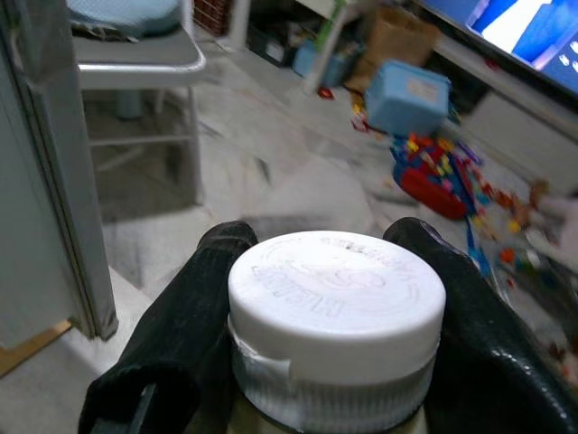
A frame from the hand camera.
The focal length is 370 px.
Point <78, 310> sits 0.46 m from the camera.
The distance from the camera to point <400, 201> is 1.28 m.
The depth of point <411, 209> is 1.28 m.
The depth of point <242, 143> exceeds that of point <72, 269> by 0.83 m.
